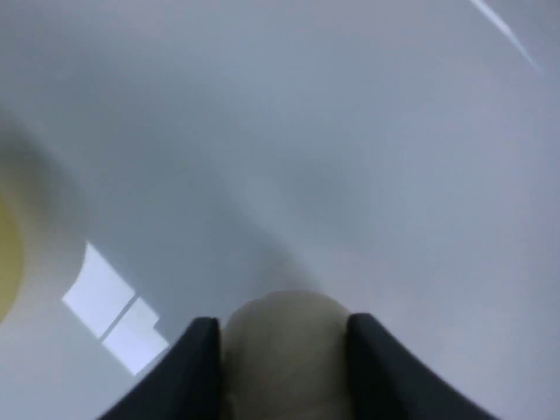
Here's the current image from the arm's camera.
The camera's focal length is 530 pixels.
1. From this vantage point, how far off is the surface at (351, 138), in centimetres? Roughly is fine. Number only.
15
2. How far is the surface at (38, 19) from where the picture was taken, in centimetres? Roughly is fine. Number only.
17
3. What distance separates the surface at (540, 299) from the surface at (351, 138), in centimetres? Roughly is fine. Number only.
7
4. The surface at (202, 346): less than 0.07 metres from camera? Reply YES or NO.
NO
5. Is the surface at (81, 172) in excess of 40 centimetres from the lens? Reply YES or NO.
NO
